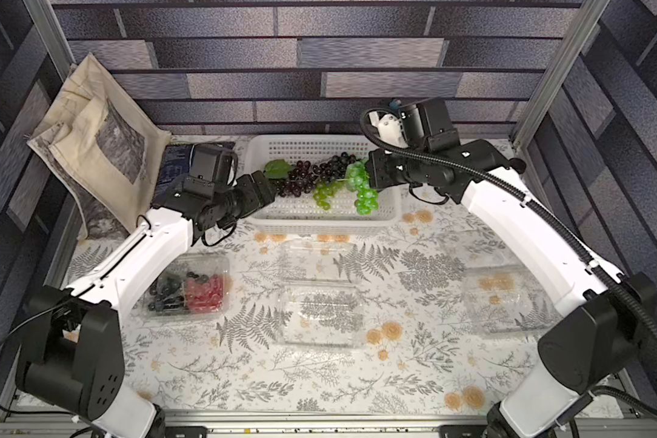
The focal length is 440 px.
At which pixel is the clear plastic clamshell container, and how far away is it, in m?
(191, 285), 0.888 m
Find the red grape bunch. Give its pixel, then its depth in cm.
(206, 296), 86.7 cm
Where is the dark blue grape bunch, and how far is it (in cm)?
(167, 291), 87.9 cm
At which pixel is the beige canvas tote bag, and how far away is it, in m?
(100, 149), 0.946 m
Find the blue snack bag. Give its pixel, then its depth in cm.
(176, 161), 112.0 cm
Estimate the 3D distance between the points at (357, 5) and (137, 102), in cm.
61.5
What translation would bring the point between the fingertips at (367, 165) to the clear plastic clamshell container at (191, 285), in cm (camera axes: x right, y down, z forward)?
-34.6, 24.0, 5.1
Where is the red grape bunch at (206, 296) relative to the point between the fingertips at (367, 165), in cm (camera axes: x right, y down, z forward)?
-31.3, 25.8, 3.0
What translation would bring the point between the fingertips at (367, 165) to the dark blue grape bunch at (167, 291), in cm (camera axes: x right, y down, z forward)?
-39.3, 25.1, 4.2
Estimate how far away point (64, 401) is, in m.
0.449
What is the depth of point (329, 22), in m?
1.017
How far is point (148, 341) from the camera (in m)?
0.881
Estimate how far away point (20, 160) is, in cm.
91.1
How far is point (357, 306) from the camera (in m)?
0.934
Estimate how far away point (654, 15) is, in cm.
81.4
